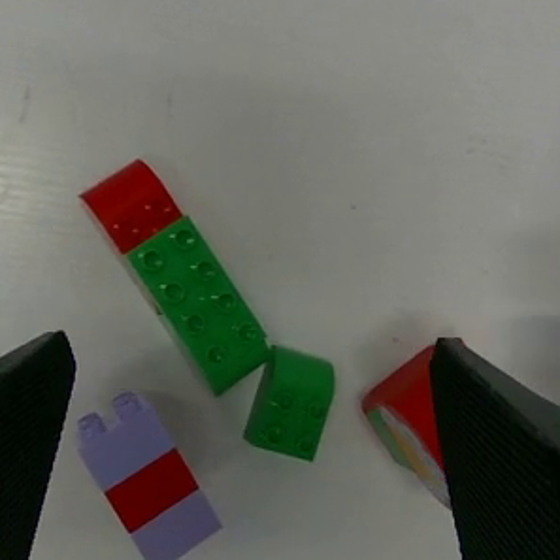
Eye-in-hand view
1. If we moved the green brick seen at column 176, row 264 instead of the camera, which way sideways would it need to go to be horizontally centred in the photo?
right
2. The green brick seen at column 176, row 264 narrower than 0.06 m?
yep
